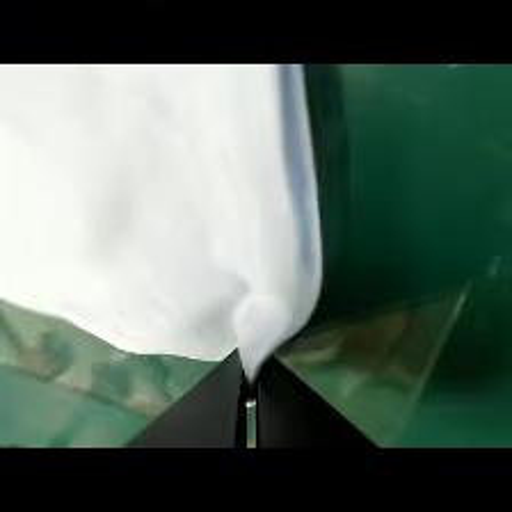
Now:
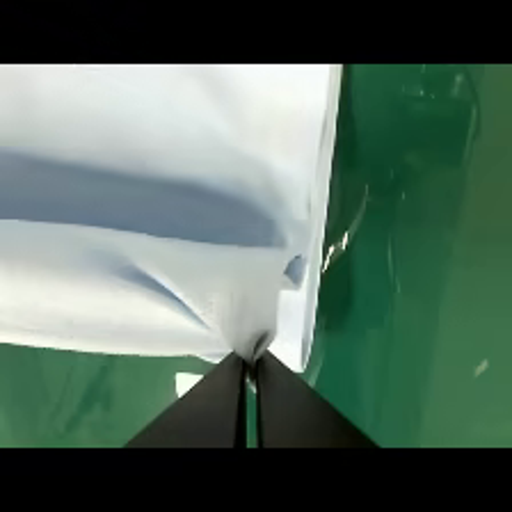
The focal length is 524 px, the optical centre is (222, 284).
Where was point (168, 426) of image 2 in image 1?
on the gripper
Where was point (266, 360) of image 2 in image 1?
on the gripper
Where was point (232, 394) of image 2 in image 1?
on the gripper
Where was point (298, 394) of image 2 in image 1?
on the gripper
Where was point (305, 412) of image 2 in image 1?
on the gripper
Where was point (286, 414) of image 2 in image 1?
on the gripper
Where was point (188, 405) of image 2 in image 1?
on the gripper
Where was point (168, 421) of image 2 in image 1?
on the gripper
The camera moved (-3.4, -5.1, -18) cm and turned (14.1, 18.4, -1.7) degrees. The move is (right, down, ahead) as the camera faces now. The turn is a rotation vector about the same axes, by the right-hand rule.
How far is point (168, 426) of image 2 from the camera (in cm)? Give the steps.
In image 1: it moves with the camera, so can't triangulate
Depth by eye ≈ 11.2 cm
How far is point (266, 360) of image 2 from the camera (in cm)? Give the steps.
In image 1: it moves with the camera, so can't triangulate
Depth by eye ≈ 15.8 cm
